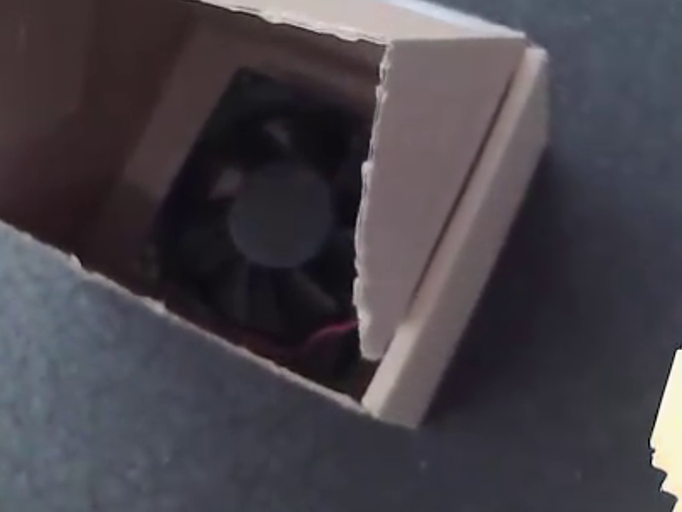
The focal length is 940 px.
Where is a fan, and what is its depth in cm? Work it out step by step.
Location: (281, 215)
Endpoints: (229, 327), (329, 103)
Size in pixels = sqrt((329 - 229)^2 + (327 - 103)^2) = 245 px
Actual size: about 9.5 cm
Depth = focal length * actual size / size in pixels = 940 * 9.5 / 245 = 36.4 cm
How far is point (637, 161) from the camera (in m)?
0.354
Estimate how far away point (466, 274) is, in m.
0.314
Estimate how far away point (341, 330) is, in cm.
34.9
